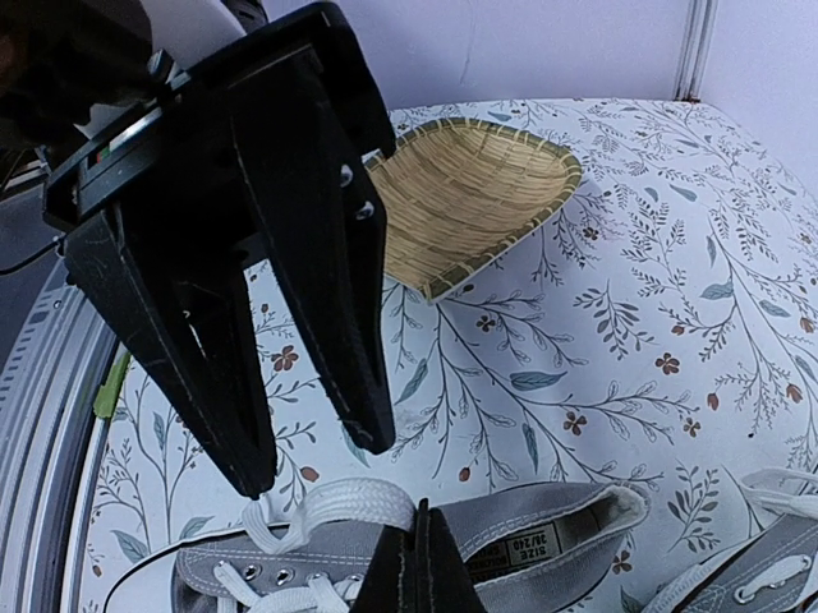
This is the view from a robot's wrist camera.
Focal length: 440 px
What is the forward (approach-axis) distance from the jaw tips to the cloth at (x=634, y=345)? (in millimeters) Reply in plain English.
The gripper's remaining advance to be level with the cloth at (x=634, y=345) is 158 mm.
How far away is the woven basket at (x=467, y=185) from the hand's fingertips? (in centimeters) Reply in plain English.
From the end effector fingertips to the woven basket at (x=467, y=185) it is 32.2 cm.
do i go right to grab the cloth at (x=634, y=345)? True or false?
True.
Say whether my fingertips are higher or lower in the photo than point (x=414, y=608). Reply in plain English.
In the photo, the fingertips appear higher than point (x=414, y=608).
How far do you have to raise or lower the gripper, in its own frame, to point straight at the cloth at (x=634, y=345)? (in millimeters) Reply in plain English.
The up/down offset of the cloth at (x=634, y=345) from the tool axis, in gripper coordinates, is 47 mm down.
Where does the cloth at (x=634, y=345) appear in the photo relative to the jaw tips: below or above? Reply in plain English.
The cloth at (x=634, y=345) appears above the jaw tips in the photo.
